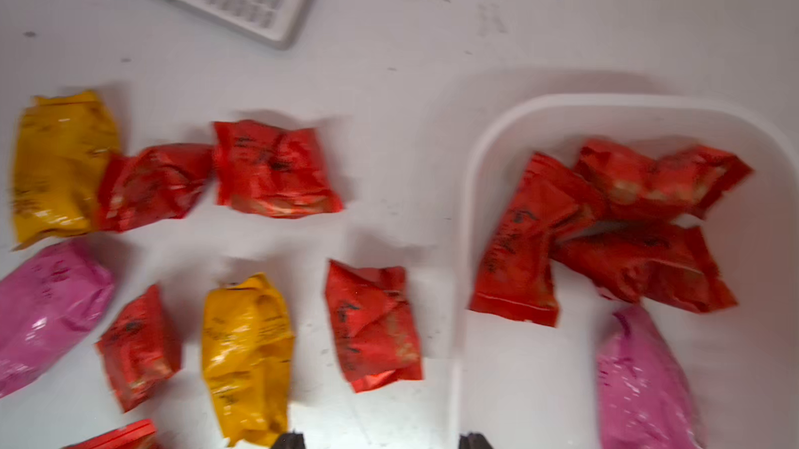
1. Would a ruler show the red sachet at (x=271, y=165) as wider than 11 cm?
no
